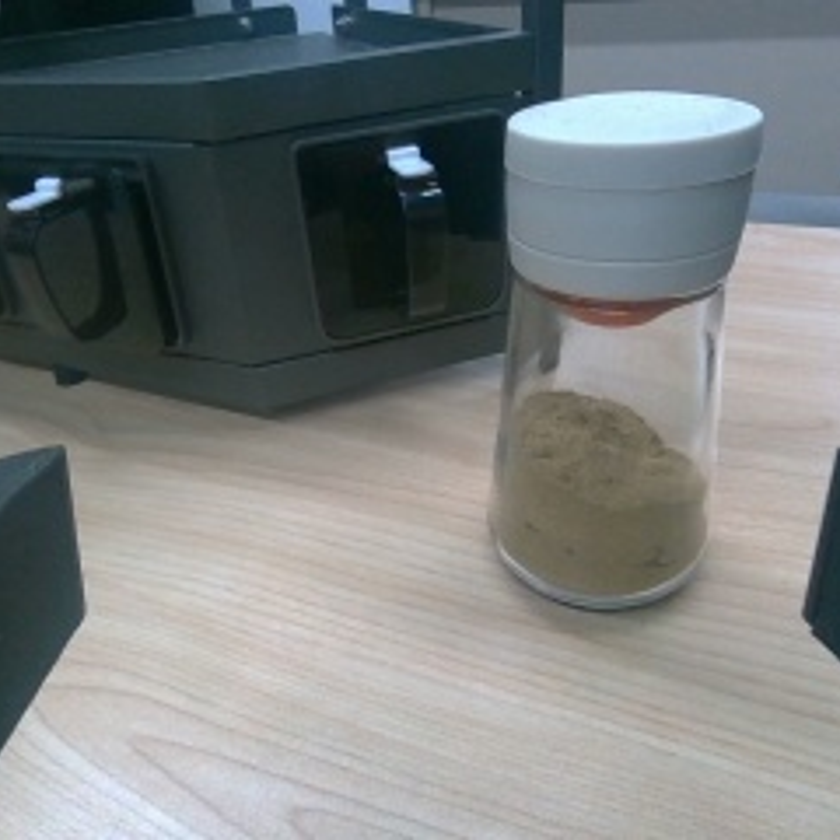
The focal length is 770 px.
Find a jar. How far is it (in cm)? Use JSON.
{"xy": [628, 166], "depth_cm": 19.3}
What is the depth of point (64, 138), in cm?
35.6
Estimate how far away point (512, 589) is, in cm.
27.5
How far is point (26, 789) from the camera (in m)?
0.221
